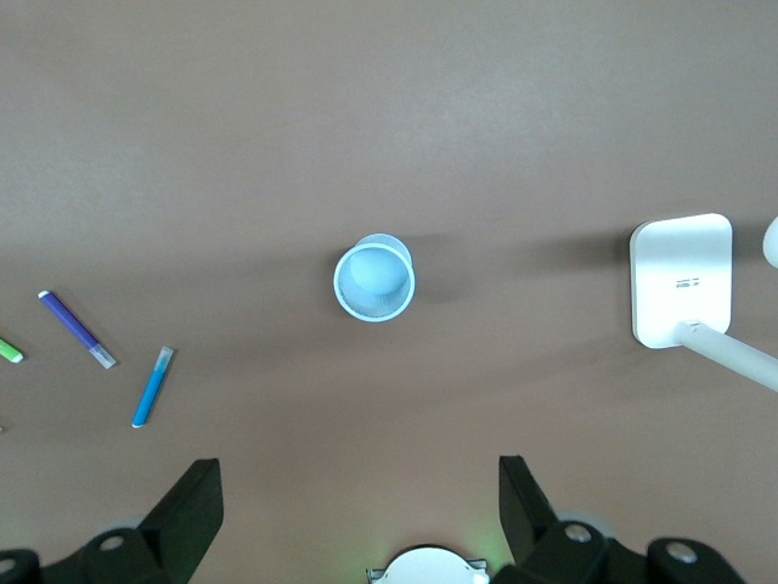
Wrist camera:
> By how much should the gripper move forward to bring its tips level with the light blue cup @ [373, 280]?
Close to 446 mm.
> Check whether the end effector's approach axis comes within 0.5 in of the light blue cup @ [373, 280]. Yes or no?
No
